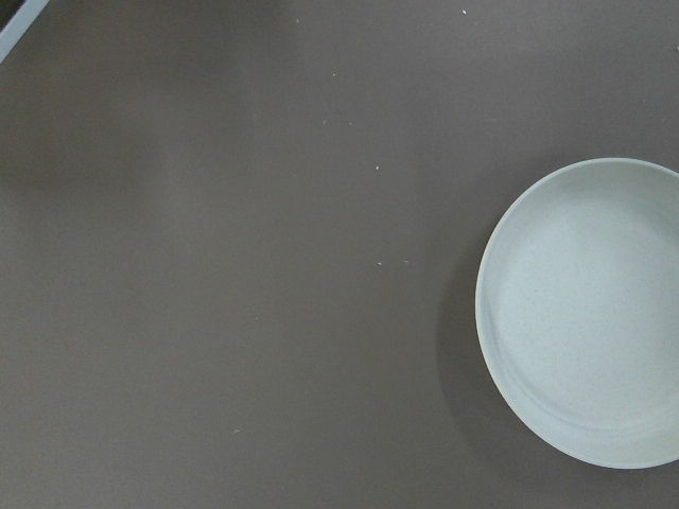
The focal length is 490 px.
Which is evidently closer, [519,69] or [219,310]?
[219,310]

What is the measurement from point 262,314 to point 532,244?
0.188 m

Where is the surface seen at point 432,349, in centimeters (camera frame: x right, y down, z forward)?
(6.2, 6.1, 32.9)

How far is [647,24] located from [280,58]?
27.3 centimetres

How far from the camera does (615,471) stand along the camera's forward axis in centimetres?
33.4

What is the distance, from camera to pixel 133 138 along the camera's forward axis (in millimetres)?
321

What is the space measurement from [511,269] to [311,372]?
0.151 metres

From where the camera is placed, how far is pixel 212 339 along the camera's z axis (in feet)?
1.037

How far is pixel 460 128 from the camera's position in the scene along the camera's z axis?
1.127 feet

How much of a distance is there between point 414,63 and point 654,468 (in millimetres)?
325

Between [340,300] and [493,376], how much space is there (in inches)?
4.24

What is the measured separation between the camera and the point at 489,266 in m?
0.322

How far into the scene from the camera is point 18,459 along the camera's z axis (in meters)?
0.299

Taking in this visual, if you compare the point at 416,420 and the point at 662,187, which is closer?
the point at 416,420

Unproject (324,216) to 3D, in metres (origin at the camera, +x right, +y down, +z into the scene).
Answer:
(-0.011, -0.027, 0.329)

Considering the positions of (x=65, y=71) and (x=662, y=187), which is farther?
(x=662, y=187)

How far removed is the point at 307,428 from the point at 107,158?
0.217m

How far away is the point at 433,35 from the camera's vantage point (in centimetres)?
34.7

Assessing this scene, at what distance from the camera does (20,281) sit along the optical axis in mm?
308

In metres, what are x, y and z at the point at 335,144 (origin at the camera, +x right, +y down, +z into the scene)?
(-0.003, -0.076, 0.334)

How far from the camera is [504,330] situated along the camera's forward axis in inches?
12.98
